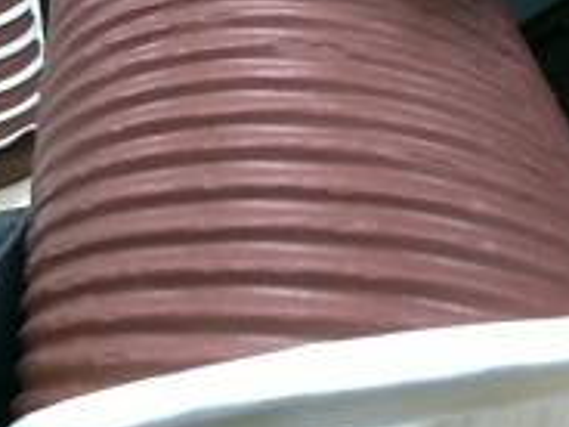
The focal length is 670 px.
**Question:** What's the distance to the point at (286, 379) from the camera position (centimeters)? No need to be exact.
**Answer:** About 5 centimeters

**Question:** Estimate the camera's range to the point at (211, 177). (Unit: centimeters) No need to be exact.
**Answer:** About 6 centimeters

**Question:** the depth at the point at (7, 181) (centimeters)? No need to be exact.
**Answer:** About 30 centimeters

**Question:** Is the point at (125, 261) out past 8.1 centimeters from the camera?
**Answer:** No

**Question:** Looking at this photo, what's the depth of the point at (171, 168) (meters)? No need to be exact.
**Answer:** About 0.07 meters

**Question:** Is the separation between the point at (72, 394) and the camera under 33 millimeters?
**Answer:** No

